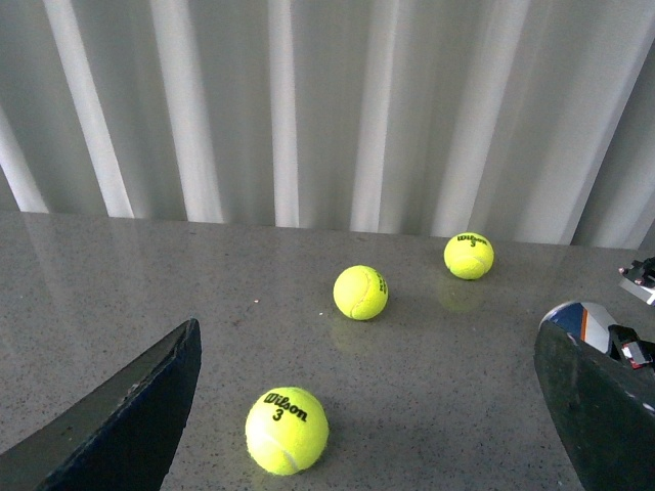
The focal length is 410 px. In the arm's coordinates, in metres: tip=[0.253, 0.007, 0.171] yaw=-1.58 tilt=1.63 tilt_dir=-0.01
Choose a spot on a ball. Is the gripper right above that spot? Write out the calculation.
Ball: at (288, 430)
Spot straight below the gripper: below the image
Gap right in the image ≈ -0.033 m
Gap up in the image ≈ 0.137 m
Image right, in the arm's axes = (cos(yaw), sin(yaw)) = (cos(-1.58), sin(-1.58)) = (-0.009, -1.000)
Image up, in the arm's axes = (-sin(yaw), cos(yaw)) = (1.000, -0.009)
Move = gap right · image right + gap up · image up = -0.033 · (-0.009, -1.000) + 0.137 · (1.000, -0.009) = (0.137, 0.032) m
Goal = tip + move = (0.253, 0.007) + (0.137, 0.032) = (0.390, 0.039) m
Distance to move = √(0.137² + 0.032²) = 0.141 m
Lined up (within 0.02 m)? 0.141 ≥ 0.02, so no
